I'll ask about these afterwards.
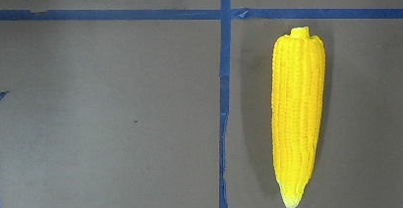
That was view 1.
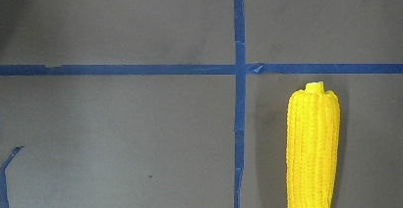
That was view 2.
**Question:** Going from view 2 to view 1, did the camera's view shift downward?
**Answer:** yes

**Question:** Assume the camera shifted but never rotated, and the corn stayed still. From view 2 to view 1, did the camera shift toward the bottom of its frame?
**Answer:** yes

